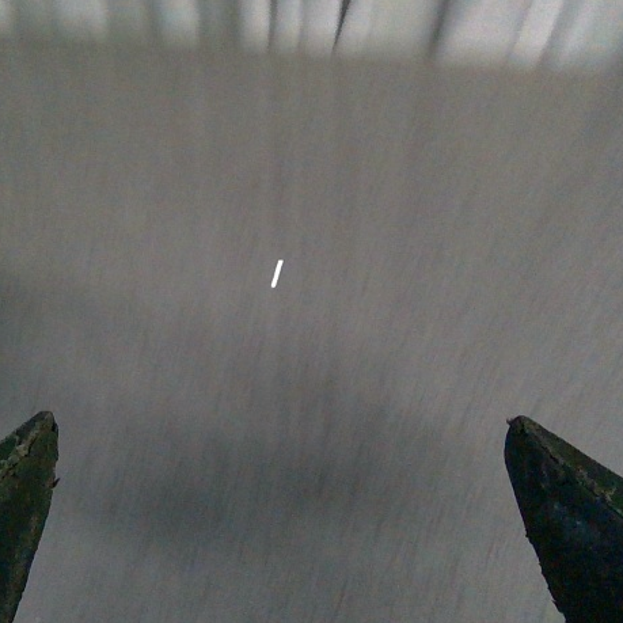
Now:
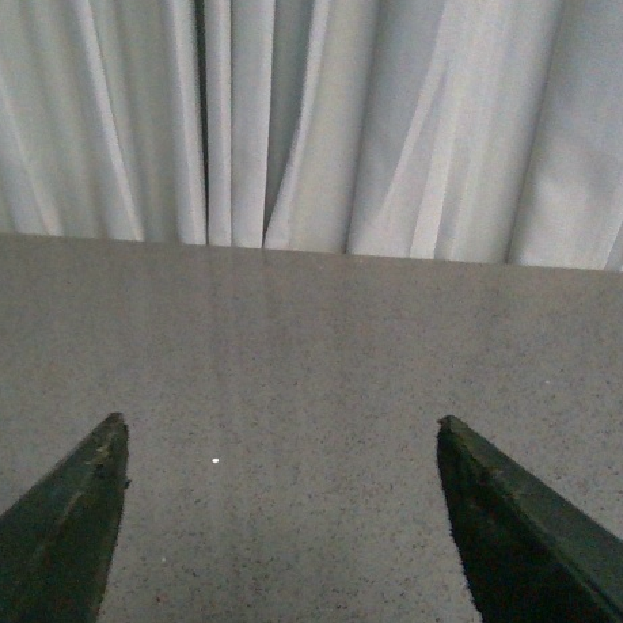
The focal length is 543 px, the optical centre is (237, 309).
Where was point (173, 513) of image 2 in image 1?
[232, 325]
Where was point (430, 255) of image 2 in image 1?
[539, 51]
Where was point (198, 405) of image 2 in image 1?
[260, 218]
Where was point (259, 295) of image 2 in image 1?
[330, 101]
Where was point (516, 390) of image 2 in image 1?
[621, 213]
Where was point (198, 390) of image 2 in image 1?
[260, 203]
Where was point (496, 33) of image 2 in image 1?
out of view
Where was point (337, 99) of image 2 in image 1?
out of view
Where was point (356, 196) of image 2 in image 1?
out of view
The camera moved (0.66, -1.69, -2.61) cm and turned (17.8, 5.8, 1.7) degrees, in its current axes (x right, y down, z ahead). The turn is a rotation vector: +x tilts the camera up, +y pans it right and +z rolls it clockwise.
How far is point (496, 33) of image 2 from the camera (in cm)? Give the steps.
In image 1: out of view, so can't triangulate
Depth ≈ 49.8 cm
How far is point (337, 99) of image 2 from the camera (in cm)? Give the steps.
In image 1: out of view, so can't triangulate
Depth ≈ 56.2 cm
